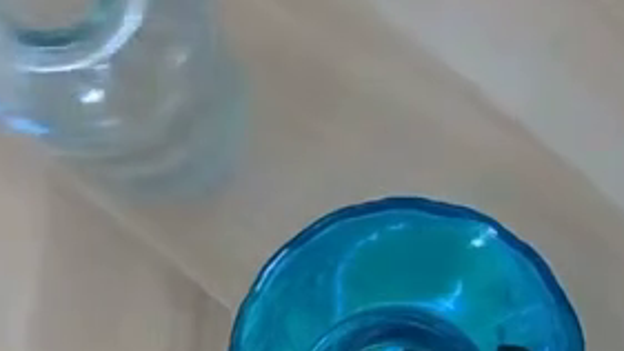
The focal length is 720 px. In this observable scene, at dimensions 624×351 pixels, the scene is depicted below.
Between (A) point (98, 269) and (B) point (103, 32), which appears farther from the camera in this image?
(A) point (98, 269)

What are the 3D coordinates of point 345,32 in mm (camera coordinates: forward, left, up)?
(252, -12, 48)

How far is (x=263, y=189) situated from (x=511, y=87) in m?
0.093

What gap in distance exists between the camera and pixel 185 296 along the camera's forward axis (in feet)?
0.922

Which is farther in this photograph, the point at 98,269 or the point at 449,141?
the point at 98,269

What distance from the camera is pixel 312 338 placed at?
114 millimetres

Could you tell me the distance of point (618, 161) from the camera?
24.4 cm

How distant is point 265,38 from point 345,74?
0.095ft

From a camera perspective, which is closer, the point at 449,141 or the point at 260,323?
the point at 260,323

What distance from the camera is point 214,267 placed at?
0.781 ft

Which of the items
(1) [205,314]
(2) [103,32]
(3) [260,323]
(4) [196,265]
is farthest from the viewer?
(1) [205,314]

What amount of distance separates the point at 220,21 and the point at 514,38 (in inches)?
3.95

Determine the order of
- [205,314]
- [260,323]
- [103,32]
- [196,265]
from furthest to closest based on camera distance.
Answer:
1. [205,314]
2. [196,265]
3. [103,32]
4. [260,323]

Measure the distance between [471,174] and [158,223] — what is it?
0.344 feet

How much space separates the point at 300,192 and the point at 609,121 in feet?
0.365

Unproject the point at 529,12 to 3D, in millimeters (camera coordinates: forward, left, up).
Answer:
(253, -77, 58)

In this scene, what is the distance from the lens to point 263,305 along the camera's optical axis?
121 millimetres

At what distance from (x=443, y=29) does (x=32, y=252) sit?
173mm

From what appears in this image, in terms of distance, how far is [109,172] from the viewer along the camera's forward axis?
0.242 meters

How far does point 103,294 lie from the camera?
0.281m

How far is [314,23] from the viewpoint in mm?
253

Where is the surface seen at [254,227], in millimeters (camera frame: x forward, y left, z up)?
(240, 18, -17)

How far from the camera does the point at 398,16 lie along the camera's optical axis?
9.97 inches
